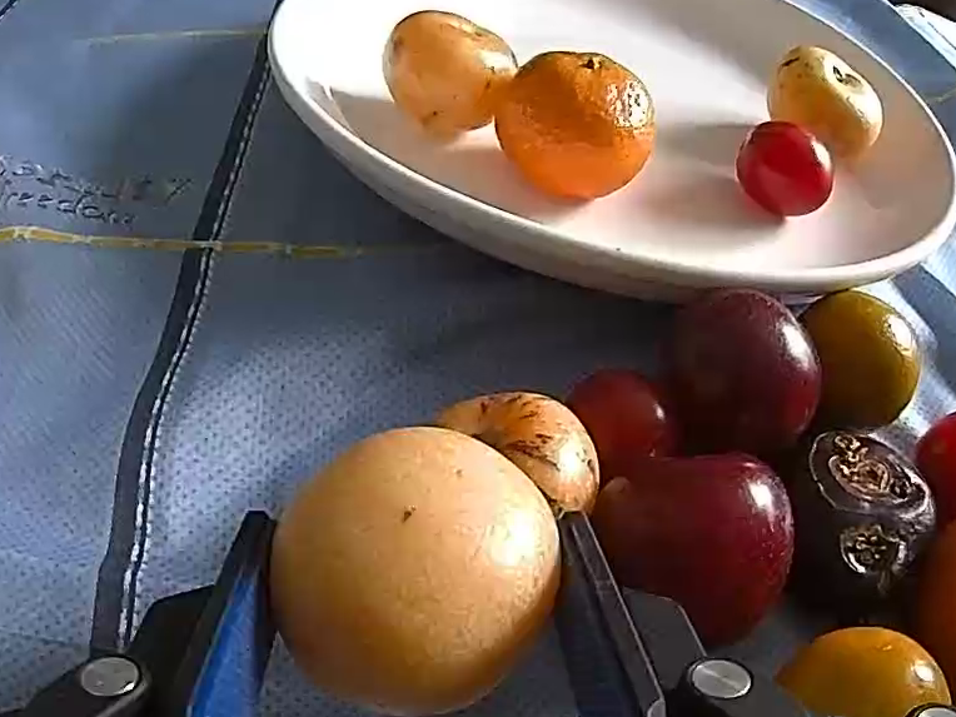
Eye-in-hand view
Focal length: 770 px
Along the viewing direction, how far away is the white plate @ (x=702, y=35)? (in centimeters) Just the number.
33

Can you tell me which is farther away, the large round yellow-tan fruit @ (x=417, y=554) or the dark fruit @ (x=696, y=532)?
dark fruit

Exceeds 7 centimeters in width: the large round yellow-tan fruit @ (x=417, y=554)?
No

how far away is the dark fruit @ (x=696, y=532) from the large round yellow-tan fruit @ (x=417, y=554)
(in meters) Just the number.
0.06

